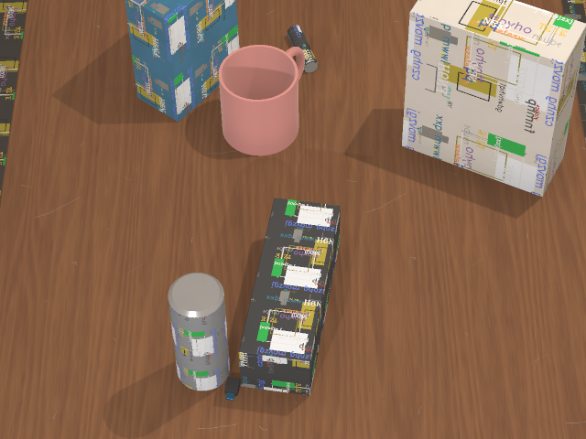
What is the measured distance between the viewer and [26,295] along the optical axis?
5.474 feet

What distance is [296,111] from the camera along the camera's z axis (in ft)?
5.816

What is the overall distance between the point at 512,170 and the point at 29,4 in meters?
0.636

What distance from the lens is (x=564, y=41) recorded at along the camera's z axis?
1602 millimetres

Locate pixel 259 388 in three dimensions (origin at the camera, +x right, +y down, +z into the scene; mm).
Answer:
(-33, 169, 1590)

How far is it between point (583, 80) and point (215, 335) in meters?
1.583

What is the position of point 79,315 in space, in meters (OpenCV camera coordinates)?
(-0.222, 0.099, 1.652)

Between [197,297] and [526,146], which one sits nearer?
[197,297]

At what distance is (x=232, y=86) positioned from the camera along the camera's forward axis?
180.0cm

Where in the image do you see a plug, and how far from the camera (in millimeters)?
(232,388), 1585 millimeters

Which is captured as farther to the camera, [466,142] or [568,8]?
[568,8]

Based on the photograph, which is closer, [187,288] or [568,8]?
[187,288]

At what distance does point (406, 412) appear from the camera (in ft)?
5.156

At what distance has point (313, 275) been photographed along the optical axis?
1.602 metres

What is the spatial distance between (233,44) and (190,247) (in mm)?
268

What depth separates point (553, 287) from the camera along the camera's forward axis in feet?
5.467

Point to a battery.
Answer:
(303, 44)

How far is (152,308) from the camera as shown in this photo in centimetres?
165.6

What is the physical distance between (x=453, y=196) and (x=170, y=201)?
12.22 inches
